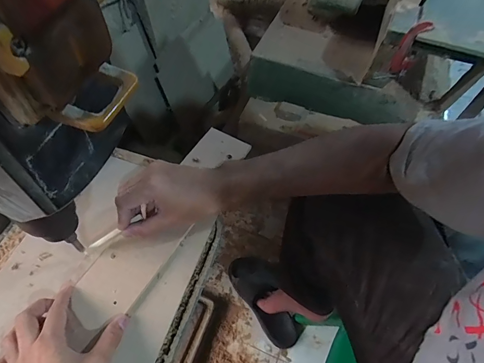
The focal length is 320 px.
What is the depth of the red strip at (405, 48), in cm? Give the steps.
Edges: (426, 21), (392, 75)
Real span ≈ 10.0 cm
Span in the image = √((426 − 392)² + (75 − 21)²) = 64 px
Depth = focal length × real span / span in the image = 320 × 10.0 / 64 = 50.0 cm
